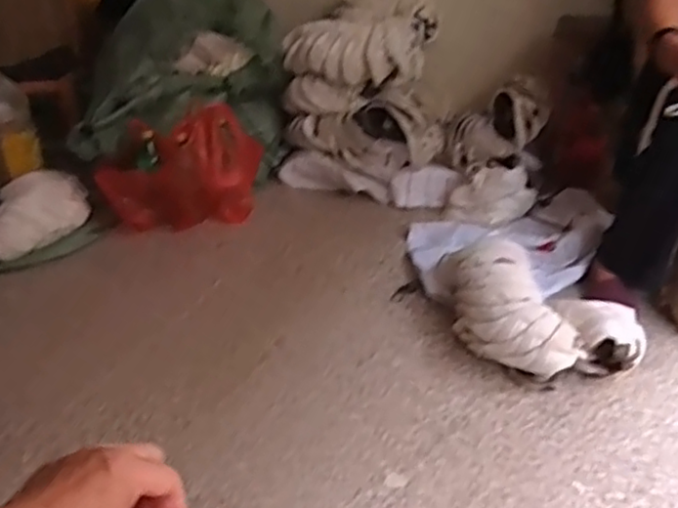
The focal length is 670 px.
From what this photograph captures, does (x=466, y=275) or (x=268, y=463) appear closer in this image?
(x=268, y=463)

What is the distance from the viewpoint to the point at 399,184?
1800mm

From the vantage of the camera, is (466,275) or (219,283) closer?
(466,275)

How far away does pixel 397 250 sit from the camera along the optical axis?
5.304ft

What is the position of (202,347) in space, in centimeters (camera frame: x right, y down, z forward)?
(-27.4, 18.8, 134.3)

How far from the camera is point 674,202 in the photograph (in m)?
1.29

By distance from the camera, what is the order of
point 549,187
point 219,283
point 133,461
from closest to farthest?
point 133,461 < point 219,283 < point 549,187

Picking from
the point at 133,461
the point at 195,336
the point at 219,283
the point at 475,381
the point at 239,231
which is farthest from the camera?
the point at 239,231

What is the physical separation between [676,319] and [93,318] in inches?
47.86

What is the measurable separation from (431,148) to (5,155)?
1175mm

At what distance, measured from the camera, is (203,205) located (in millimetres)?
1667

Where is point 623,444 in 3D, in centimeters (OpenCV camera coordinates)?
(47.0, 31.5, 110.1)

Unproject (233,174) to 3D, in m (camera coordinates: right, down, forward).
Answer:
(-0.269, -0.204, 1.707)

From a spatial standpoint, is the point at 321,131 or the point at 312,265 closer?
the point at 312,265

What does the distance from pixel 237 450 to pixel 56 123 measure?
1.23m

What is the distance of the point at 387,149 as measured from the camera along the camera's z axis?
1942mm

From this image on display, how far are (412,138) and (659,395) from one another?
39.06 inches

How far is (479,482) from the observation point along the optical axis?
1043 millimetres

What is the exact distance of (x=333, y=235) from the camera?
168.1 cm

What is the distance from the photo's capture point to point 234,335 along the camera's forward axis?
1376 mm

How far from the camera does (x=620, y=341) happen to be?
116.6cm

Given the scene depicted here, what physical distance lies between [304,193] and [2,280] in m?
0.78

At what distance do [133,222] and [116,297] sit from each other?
9.20 inches
